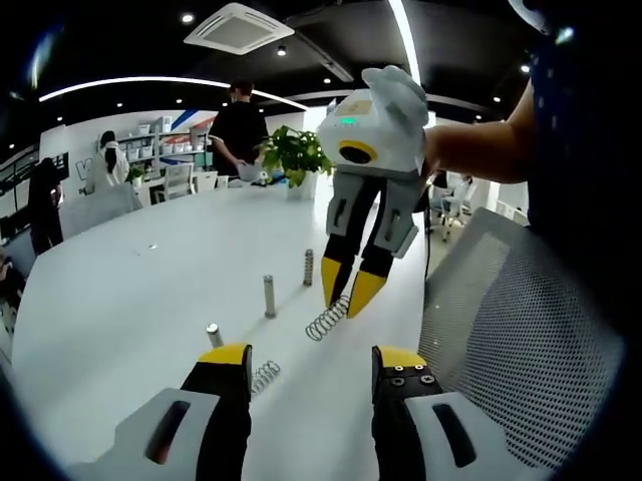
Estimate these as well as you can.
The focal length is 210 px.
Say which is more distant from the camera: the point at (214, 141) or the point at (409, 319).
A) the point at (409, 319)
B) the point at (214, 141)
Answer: B
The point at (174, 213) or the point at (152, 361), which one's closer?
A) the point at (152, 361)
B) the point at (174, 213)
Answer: A
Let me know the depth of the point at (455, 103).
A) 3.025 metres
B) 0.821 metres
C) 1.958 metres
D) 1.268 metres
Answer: A
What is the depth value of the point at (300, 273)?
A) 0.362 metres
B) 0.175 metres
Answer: A
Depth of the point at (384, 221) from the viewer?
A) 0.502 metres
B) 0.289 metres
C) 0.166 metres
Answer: C
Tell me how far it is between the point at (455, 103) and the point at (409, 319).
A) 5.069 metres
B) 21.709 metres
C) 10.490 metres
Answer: A
